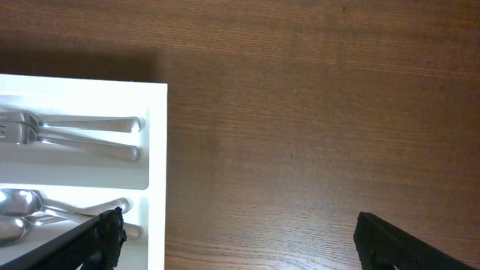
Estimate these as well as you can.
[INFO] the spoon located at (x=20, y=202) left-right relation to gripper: left
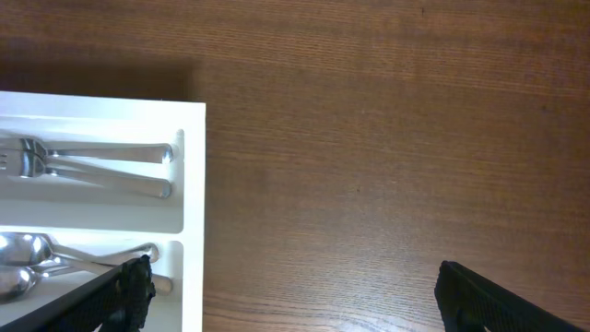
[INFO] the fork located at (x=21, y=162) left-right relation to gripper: left
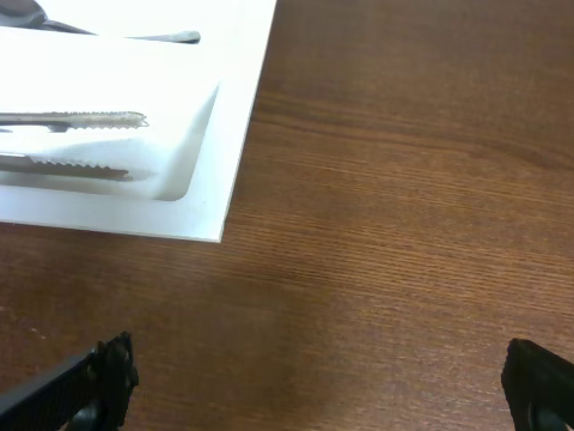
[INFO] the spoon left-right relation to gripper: left
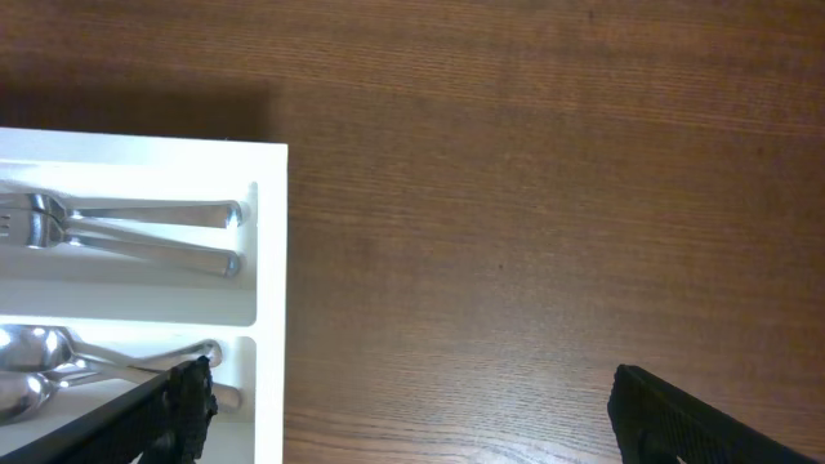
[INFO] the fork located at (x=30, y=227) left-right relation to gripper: left
